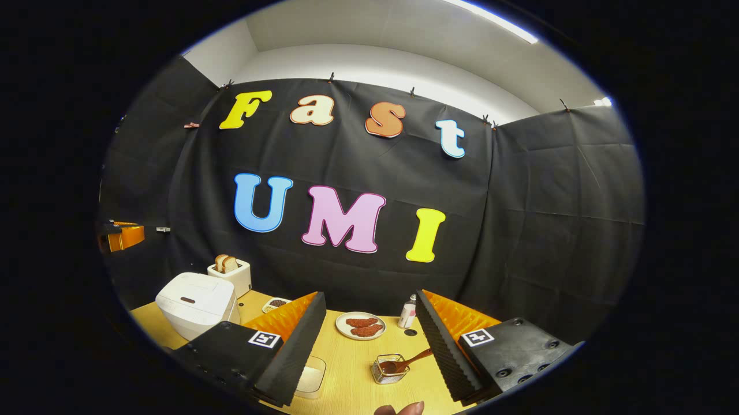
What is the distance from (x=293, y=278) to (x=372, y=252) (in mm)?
422

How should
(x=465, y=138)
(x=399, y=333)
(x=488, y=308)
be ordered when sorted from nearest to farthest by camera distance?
(x=399, y=333)
(x=488, y=308)
(x=465, y=138)

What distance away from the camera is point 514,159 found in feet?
2.702

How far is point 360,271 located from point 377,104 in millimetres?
1008

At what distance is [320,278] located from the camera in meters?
0.815

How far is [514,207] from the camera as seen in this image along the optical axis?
777 mm

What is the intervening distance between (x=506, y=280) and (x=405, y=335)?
0.585 metres

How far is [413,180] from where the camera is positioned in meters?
0.876

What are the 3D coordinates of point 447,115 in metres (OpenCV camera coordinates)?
(0.488, -0.693, 0.949)

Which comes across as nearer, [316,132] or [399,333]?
[399,333]

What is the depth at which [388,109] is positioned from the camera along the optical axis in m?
0.877

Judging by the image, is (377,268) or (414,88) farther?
(414,88)

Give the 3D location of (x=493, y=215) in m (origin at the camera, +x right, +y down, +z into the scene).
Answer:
(0.709, 0.029, 0.897)

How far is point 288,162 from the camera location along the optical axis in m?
0.790

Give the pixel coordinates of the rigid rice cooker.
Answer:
[196, 302]

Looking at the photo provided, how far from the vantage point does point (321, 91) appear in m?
0.809

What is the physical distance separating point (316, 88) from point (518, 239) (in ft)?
4.729

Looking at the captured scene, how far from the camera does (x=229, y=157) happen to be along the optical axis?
2.341 ft
